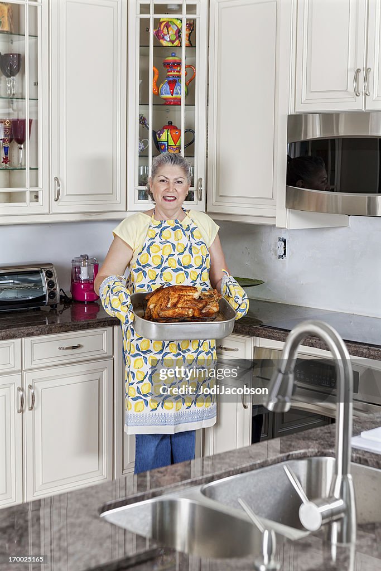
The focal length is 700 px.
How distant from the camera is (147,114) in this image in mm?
3139

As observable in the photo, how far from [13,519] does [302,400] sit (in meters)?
1.70

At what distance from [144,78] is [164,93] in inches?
4.5

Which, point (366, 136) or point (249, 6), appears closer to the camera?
point (366, 136)

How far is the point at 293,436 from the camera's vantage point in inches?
59.7

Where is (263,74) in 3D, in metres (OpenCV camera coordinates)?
(0.30, -0.87, 2.88)

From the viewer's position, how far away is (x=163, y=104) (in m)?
3.13

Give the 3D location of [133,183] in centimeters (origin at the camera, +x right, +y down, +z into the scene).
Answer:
(-26, -46, 316)

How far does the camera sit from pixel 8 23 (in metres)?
2.78

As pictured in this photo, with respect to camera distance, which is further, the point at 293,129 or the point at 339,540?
the point at 293,129

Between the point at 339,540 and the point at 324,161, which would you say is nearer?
the point at 339,540

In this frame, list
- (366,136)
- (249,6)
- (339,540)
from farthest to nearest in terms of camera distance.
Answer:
(249,6) > (366,136) > (339,540)

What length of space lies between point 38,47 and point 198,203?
36.8 inches

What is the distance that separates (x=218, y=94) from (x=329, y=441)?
6.48 feet

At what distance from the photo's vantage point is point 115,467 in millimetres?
3066

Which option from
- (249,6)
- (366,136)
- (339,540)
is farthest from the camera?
(249,6)

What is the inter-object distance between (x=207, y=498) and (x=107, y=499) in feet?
0.59

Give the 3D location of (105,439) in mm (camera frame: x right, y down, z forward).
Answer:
(-366, 663, 3027)

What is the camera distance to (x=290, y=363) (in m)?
0.96

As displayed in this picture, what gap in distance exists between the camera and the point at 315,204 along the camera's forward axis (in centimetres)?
264

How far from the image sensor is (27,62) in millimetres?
2836

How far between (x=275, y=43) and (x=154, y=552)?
7.48ft

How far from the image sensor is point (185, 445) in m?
2.69
